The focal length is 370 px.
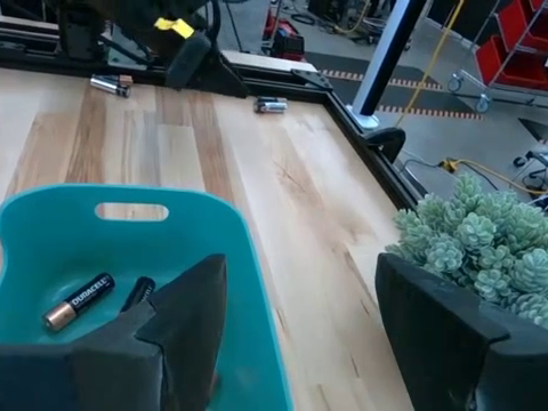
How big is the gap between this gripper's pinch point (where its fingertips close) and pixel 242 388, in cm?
13.1

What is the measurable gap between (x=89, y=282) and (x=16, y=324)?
5.0cm

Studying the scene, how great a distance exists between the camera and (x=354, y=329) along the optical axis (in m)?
0.300

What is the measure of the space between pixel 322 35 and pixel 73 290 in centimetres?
438.4

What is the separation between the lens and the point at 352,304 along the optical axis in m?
0.318

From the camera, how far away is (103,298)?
0.839ft

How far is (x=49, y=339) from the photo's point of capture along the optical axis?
229 millimetres

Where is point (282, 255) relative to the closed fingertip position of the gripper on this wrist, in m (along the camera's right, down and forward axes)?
(0.000, 0.027, 0.232)

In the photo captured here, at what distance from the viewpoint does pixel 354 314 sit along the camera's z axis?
1.023ft

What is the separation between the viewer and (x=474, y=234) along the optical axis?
0.713ft

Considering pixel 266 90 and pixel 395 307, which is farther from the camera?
pixel 266 90

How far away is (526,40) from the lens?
320.8cm

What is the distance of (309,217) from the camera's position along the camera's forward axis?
393 millimetres

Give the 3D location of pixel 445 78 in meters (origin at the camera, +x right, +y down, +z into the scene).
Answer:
(1.792, -1.329, 3.891)

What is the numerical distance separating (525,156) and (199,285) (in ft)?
11.067

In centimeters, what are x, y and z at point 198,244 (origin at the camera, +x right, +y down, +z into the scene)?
(-5.6, 2.9, 27.0)

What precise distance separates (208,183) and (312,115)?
257mm

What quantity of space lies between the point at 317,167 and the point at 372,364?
0.841ft

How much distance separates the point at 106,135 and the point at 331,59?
11.570ft

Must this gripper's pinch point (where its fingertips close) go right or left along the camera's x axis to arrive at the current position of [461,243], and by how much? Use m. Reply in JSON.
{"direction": "right", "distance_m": 0.104}

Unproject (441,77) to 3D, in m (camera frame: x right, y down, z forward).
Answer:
(1.742, -1.339, 3.885)

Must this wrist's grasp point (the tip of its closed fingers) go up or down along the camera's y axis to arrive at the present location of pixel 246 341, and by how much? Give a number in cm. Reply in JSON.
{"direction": "down", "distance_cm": 6.0}

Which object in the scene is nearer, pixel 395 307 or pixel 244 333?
pixel 395 307

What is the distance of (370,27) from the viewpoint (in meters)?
4.452

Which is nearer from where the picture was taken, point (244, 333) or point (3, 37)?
point (244, 333)

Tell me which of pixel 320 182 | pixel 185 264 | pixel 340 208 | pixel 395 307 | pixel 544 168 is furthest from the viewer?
pixel 544 168

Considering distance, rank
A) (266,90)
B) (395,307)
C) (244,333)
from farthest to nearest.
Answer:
(266,90) → (244,333) → (395,307)
